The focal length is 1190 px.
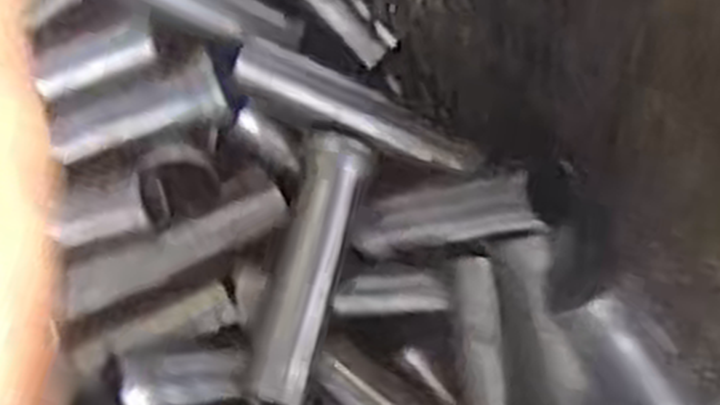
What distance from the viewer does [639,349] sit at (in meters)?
0.72

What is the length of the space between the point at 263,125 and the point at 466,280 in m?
0.19

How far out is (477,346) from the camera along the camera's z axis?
2.612ft

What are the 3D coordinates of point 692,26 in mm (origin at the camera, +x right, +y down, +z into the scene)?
(162, -86, 570)

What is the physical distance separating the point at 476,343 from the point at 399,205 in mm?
126

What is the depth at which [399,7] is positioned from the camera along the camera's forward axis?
0.87 m

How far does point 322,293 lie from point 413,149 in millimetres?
119

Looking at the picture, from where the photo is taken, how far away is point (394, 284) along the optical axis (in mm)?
863

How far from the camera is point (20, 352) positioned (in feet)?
1.58

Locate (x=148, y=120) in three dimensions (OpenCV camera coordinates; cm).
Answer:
(-15.0, -5.8, 86.6)

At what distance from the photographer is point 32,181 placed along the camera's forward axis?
470 millimetres

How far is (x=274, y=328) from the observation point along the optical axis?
0.80 meters

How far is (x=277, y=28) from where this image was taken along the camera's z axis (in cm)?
90.7

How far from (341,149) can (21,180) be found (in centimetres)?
39.6

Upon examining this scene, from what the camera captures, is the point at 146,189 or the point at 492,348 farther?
the point at 146,189

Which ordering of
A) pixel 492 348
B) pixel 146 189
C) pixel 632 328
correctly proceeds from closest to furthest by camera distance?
pixel 632 328
pixel 492 348
pixel 146 189

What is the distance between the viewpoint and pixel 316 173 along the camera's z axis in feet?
2.79

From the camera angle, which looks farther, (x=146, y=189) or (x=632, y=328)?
(x=146, y=189)

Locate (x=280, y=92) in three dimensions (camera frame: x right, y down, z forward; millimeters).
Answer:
(-56, -78, 849)

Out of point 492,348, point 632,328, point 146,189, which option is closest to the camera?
point 632,328

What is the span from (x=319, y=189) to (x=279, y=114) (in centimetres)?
6.3

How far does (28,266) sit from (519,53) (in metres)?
0.34
